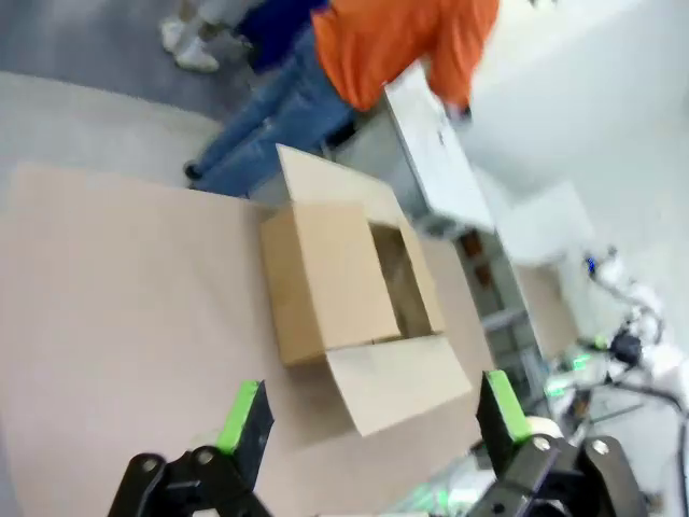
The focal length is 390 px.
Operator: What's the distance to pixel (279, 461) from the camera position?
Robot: About 52.3 centimeters.
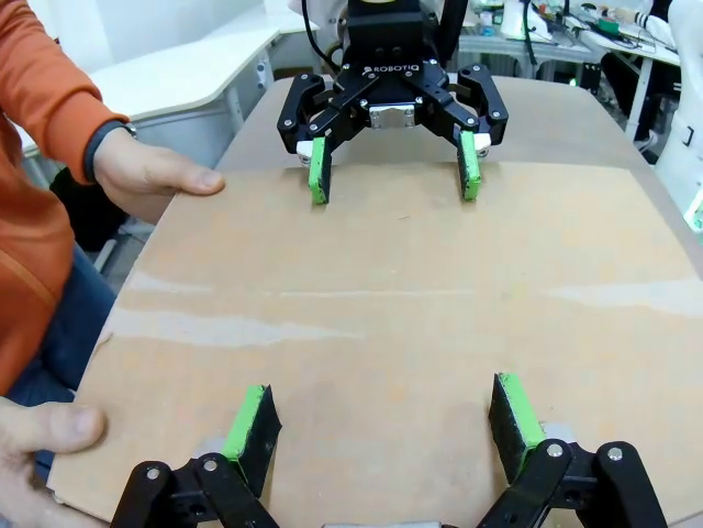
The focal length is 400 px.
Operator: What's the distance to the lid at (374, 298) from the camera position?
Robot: About 19.1 centimeters.
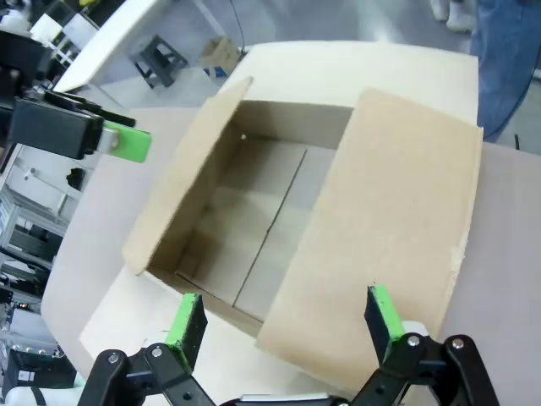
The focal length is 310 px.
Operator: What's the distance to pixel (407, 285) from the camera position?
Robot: About 20.5 centimeters.
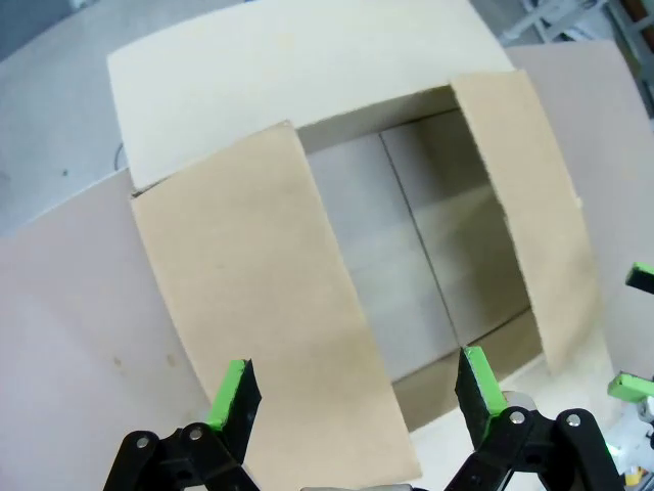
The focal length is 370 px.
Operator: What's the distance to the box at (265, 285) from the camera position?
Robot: About 21.6 centimeters.
